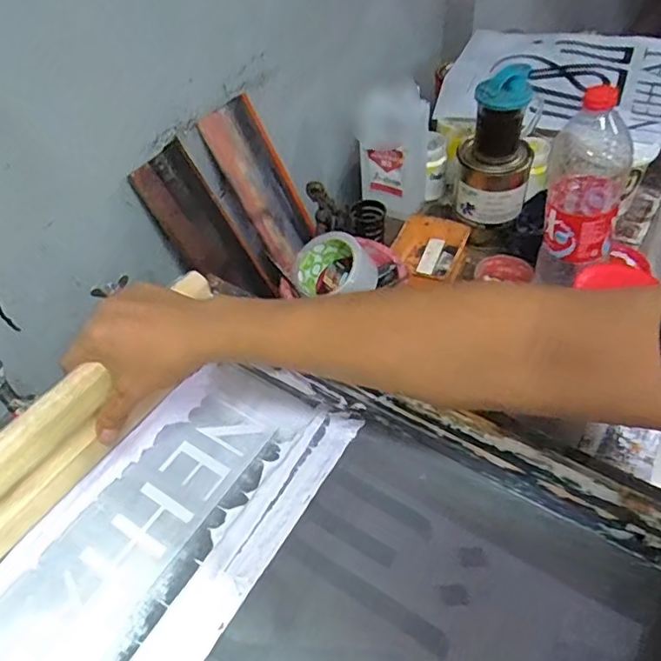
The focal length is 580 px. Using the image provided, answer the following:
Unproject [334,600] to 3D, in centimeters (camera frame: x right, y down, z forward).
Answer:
(0.3, 20.5, 44.0)

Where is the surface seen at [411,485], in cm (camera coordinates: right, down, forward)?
(7.0, 13.4, 50.1)

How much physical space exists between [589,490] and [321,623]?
22.7cm

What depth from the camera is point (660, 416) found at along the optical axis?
0.908 feet

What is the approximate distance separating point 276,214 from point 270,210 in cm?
1.0

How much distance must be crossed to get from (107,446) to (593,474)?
0.391 metres

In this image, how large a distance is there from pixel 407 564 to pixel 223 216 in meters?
0.496

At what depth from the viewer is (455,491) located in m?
0.495

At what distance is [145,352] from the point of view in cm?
42.8

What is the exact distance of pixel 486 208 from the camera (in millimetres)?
868

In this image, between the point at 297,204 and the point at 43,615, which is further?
the point at 297,204

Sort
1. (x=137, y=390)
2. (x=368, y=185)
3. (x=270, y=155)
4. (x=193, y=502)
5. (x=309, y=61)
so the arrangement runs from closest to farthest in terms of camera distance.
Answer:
(x=137, y=390)
(x=193, y=502)
(x=270, y=155)
(x=368, y=185)
(x=309, y=61)

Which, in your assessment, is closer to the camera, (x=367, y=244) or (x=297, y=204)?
(x=367, y=244)

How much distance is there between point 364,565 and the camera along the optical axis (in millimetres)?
454

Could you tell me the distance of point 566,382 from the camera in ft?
1.013

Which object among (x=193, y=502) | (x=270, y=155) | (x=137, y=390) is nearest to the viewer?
(x=137, y=390)

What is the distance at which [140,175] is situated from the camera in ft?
2.193

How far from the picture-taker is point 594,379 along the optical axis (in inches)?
11.69

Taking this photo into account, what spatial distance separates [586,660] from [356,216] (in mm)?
642

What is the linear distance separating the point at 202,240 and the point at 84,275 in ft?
0.471

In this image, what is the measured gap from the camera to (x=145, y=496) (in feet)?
1.648

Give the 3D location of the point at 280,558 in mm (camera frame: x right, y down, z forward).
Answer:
(-40, 181, 460)

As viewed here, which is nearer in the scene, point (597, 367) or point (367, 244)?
point (597, 367)
